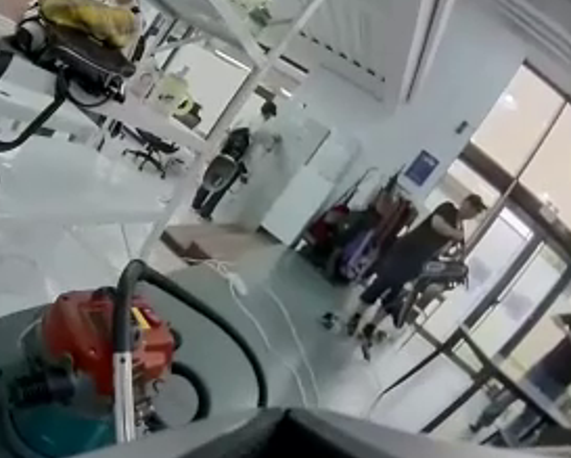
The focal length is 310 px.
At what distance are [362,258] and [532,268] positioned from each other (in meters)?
2.752

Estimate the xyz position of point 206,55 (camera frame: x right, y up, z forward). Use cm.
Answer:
(-133.7, 298.9, 496.7)

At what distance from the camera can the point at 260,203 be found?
166.59 inches

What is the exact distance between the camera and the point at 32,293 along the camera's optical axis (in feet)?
3.328

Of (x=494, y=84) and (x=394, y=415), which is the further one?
(x=494, y=84)

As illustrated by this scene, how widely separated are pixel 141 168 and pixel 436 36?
3.828m

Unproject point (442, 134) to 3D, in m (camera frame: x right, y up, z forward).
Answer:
(2.212, 1.353, 4.147)

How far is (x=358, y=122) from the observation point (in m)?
4.323

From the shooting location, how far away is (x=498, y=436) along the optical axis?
1511 millimetres

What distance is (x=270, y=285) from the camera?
2.526 m

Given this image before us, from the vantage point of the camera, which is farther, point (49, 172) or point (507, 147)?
point (507, 147)

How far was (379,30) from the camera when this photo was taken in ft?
10.219

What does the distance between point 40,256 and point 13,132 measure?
1.856ft

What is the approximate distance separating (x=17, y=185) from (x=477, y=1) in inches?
235.86

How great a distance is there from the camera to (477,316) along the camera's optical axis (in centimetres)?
424.5

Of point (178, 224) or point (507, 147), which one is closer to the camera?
point (178, 224)

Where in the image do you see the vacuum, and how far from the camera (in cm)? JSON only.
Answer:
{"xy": [90, 356], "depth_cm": 44.2}

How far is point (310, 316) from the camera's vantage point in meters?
2.461
